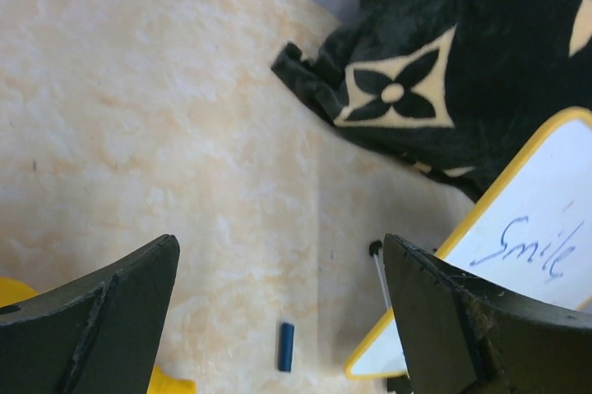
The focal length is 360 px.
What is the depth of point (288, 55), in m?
0.45
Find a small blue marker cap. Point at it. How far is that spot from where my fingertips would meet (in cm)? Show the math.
Where the fingertips would meet: at (279, 243), depth ≈ 14.9 cm
Small blue marker cap: at (287, 327), depth ≈ 32.9 cm
Ahead = object depth - fingertip depth = 32.9 - 14.9 = 18.0 cm
Right of the fingertips ≈ 0.7 cm
Down from the fingertips ≈ 10.3 cm
Distance = sqrt(ahead^2 + right^2 + down^2) = sqrt(18.0^2 + 0.7^2 + 10.3^2) = 20.8 cm
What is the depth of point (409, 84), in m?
0.39
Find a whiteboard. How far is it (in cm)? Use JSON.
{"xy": [536, 237], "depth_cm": 30.0}
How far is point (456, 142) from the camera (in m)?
0.43
